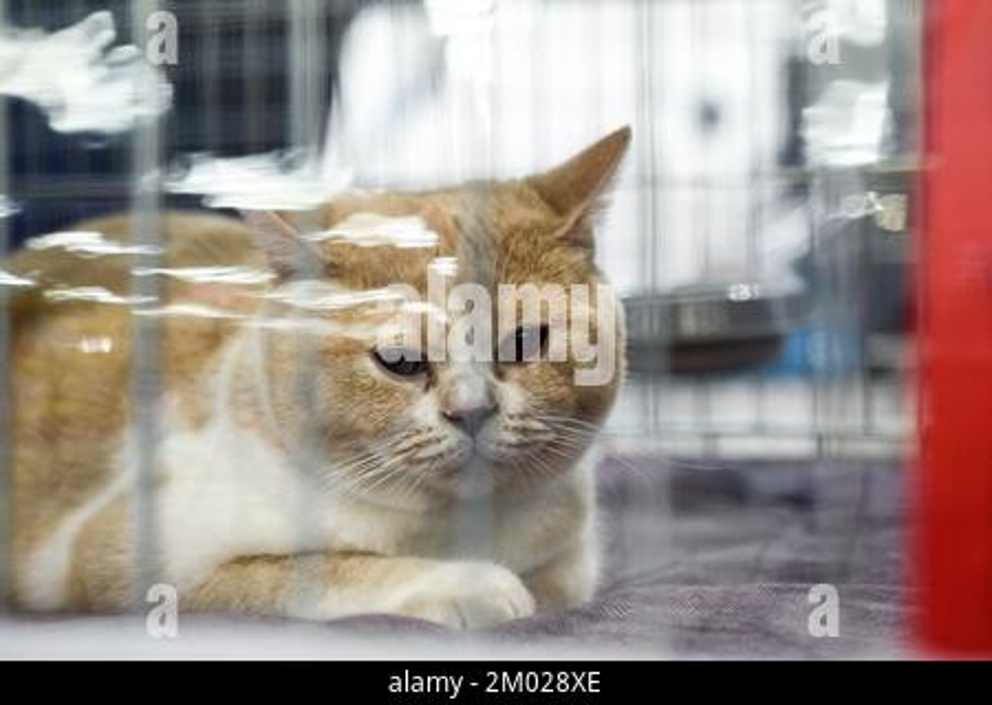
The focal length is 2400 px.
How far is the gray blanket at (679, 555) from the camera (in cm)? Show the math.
Endpoints: (507, 626), (898, 633)
Real size ≈ 14.9 cm
Size in the image = √((898 − 507)² + (633 − 626)²) = 391 px
Distance from the camera = focal length × real size / size in the image = 2400 × 14.9 / 391 = 91.5 cm
